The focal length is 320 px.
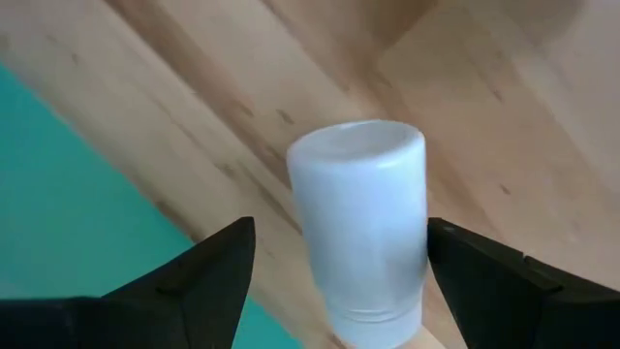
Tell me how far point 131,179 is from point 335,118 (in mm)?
111

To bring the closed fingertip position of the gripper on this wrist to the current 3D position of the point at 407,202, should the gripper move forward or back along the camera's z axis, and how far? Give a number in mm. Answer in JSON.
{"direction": "back", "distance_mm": 23}

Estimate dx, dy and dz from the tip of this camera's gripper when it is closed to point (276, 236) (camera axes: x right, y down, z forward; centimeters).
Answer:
(-2.9, 1.0, 3.7)

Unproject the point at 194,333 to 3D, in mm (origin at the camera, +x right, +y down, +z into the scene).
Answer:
(-25, 32, 63)

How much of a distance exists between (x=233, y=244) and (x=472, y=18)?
0.094 m

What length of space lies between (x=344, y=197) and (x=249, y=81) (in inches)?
2.48

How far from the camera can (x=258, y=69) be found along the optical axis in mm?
115

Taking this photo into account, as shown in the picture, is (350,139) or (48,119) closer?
(350,139)

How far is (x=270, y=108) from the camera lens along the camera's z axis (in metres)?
0.120

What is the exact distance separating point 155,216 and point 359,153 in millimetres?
120

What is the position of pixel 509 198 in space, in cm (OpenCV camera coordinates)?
(6.8, 0.8, 11.0)

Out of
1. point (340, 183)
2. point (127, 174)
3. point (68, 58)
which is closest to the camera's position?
point (340, 183)

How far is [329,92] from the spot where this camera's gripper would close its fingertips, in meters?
0.048

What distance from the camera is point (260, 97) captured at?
119 mm

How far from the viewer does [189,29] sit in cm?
11.5

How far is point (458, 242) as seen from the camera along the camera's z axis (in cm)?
8.6

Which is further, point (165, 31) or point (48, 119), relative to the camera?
point (48, 119)

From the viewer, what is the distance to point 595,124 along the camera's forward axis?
94 mm

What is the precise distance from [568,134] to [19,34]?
0.218 m

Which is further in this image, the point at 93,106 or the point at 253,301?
the point at 253,301

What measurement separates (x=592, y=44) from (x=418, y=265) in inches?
3.11

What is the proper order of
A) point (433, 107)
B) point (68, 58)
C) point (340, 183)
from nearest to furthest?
point (340, 183), point (433, 107), point (68, 58)

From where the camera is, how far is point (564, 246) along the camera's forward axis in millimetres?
112

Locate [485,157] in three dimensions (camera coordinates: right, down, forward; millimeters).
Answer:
(58, -6, 106)

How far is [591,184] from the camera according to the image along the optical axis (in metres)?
0.101

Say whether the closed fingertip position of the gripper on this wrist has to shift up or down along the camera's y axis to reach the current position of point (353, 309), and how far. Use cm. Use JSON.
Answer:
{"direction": "down", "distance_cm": 2.4}

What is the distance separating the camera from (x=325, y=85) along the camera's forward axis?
0.111 metres
